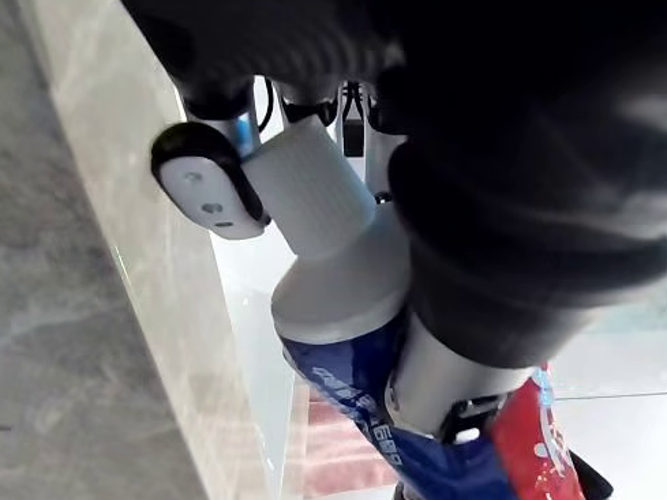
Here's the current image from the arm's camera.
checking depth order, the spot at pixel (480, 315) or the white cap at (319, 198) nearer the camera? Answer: The spot at pixel (480, 315) is in front.
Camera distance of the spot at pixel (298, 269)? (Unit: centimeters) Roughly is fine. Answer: 10 cm from the camera.
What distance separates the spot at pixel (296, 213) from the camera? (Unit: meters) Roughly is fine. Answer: Looks like 0.09 m.
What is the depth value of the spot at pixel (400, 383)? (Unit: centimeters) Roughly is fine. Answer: 9 cm.
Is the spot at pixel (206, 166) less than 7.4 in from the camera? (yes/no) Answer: Yes.
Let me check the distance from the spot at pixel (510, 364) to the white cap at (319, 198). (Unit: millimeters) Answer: Estimated: 52 mm.
